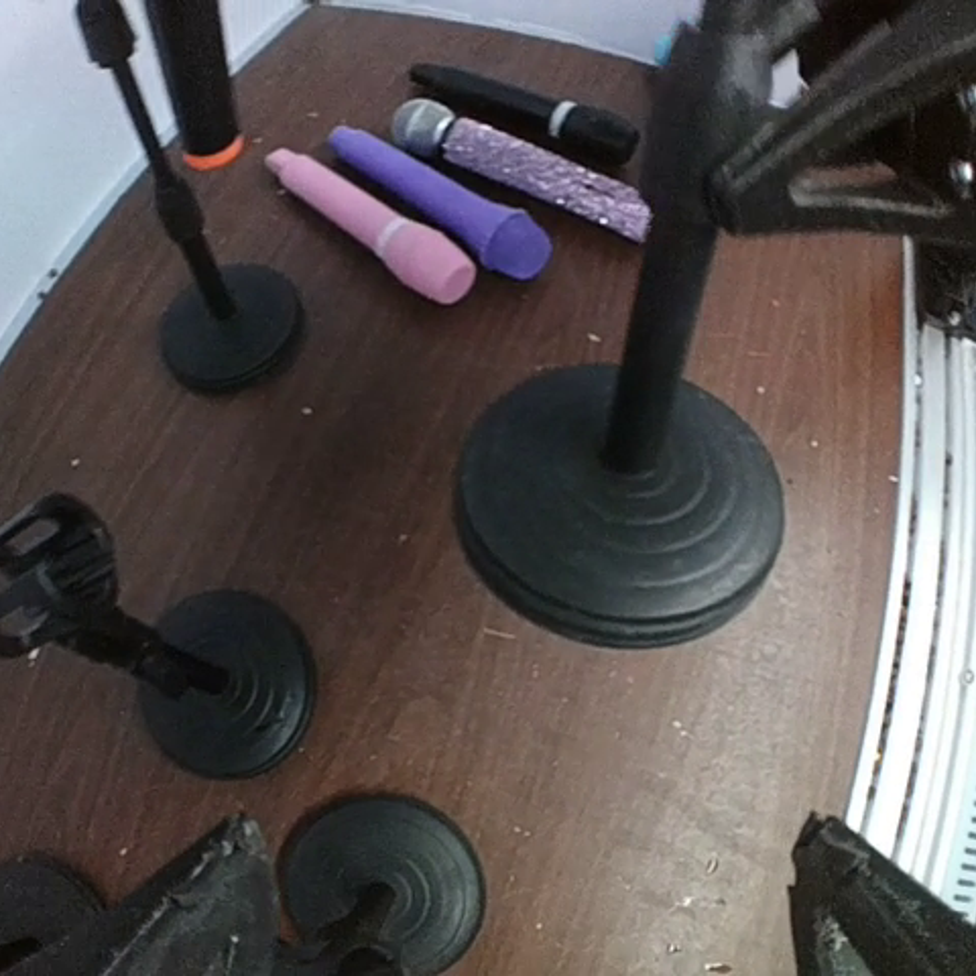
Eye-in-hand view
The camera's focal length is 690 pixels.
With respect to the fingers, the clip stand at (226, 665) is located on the left.
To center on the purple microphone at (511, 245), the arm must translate left.
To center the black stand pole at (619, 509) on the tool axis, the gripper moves 25 mm right and 2 mm up.
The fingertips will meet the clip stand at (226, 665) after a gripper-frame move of 175 mm left, 142 mm down and 225 mm forward.
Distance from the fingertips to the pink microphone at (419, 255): 430 mm.
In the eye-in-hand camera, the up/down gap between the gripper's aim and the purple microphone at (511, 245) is 67 mm up.
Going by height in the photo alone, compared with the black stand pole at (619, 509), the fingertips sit lower.
